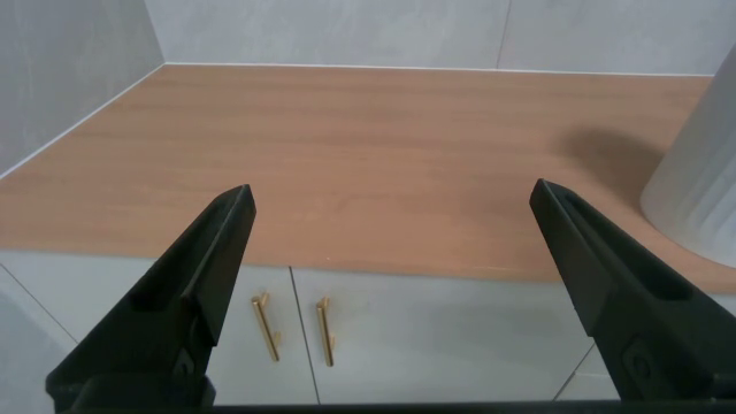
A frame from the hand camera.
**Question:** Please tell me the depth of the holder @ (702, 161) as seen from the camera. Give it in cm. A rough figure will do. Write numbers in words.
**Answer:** Thirty-nine centimetres

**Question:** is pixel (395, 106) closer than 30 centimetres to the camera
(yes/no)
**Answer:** No

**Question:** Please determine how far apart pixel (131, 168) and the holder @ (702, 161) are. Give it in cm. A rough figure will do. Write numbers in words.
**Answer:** Seventy-two centimetres

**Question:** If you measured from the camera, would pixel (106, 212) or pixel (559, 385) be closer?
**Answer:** Pixel (106, 212)

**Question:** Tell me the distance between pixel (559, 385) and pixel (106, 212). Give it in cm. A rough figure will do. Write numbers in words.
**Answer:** Seventy-five centimetres

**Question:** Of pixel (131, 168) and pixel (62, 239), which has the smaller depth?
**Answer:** Pixel (62, 239)

